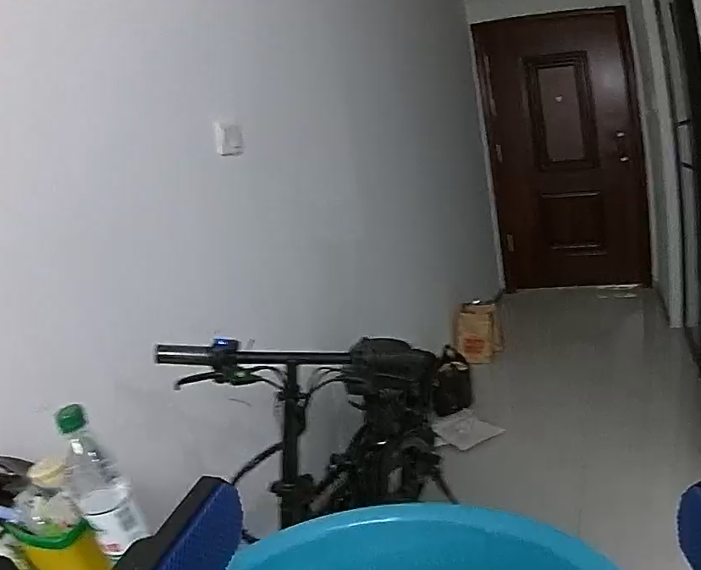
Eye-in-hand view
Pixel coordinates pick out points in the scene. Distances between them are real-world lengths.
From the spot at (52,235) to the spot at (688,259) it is 287.9 centimeters.
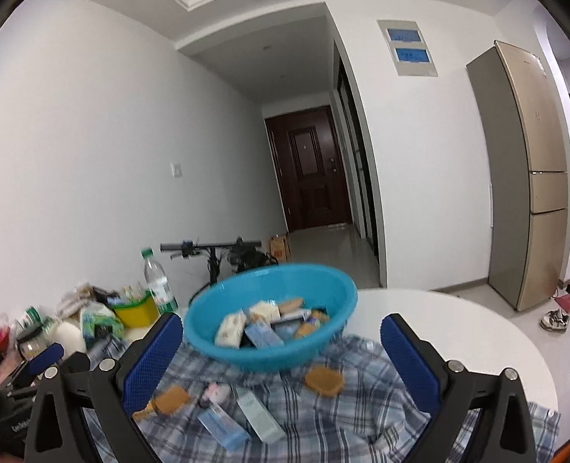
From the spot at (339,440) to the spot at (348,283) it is 29.7 centimeters.
